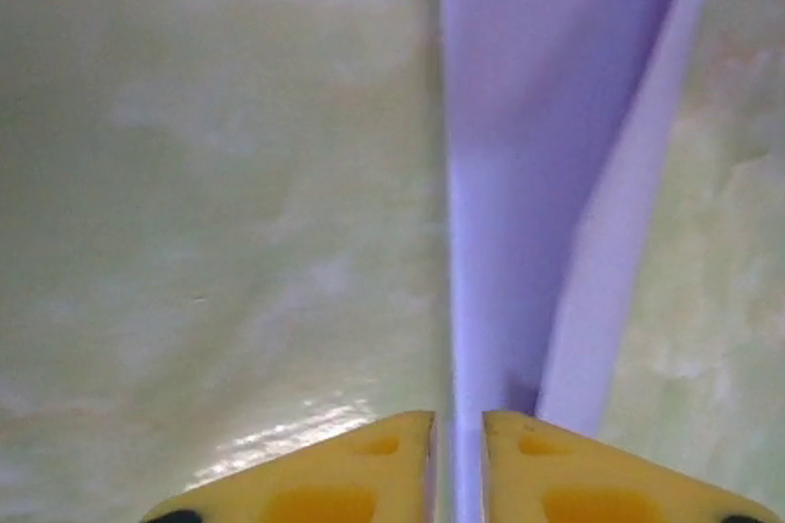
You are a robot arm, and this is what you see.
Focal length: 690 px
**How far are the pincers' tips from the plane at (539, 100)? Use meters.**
0.066

